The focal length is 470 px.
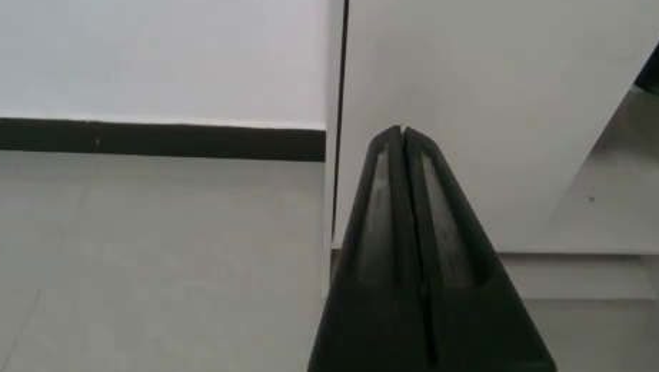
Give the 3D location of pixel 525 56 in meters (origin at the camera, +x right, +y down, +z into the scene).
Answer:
(0.166, -0.110, 0.377)

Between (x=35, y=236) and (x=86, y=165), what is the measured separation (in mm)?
154

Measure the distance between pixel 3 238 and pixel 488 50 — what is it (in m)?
0.796

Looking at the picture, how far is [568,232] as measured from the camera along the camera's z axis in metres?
0.634

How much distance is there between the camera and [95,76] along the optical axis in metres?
0.777

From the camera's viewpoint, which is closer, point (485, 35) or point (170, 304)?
point (485, 35)

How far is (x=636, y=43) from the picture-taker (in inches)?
14.37

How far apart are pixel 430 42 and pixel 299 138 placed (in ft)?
1.665

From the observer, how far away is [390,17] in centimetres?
34.9

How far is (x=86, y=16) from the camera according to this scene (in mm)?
697

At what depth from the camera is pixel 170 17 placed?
69.3cm

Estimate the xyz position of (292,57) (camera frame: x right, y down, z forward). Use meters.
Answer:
(-0.058, -0.204, 0.737)

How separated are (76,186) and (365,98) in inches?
25.69

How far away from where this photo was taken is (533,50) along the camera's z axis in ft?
1.220

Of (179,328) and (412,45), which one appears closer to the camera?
(412,45)

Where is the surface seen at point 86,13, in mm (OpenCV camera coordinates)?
(-355, -253, 693)

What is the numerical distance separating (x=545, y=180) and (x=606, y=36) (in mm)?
183

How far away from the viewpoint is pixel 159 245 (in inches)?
30.80

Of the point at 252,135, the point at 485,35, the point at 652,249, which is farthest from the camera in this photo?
the point at 252,135

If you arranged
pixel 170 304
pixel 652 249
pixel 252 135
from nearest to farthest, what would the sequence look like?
pixel 652 249
pixel 170 304
pixel 252 135

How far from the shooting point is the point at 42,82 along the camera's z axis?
2.588ft

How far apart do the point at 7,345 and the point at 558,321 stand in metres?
0.806

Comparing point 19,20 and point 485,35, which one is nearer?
point 485,35
